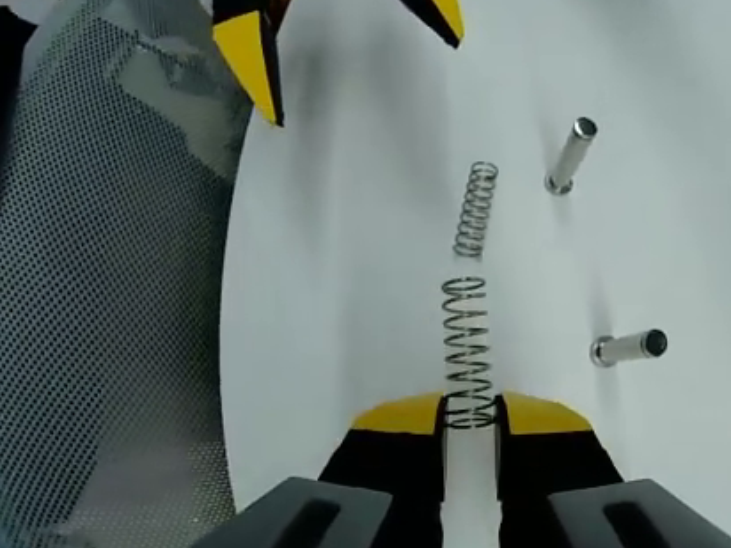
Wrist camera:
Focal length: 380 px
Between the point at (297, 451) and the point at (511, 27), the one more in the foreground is the point at (297, 451).
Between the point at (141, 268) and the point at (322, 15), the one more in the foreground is the point at (141, 268).
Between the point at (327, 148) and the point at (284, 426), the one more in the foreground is the point at (284, 426).
